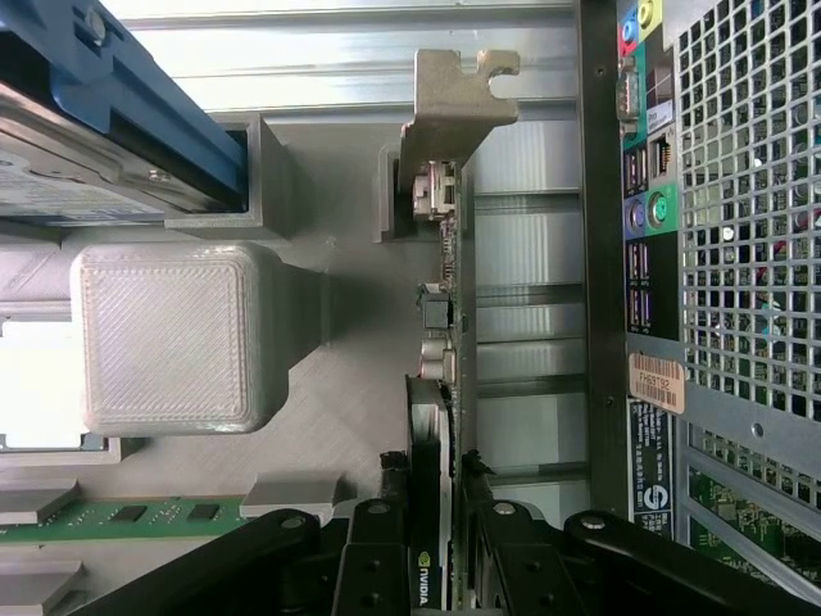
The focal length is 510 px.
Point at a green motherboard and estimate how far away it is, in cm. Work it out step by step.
Position in the image: (135, 519)
Edge pixels: (43, 522), (239, 514)
Span in the image = √((239 - 43)² + (522 - 514)²) = 196 px
True span ≈ 7.5 cm
Depth = focal length · true span / span in the image = 510 · 7.5 / 196 = 19.5 cm
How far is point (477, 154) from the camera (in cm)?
21.5
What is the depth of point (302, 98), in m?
0.213
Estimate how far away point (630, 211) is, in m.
0.195
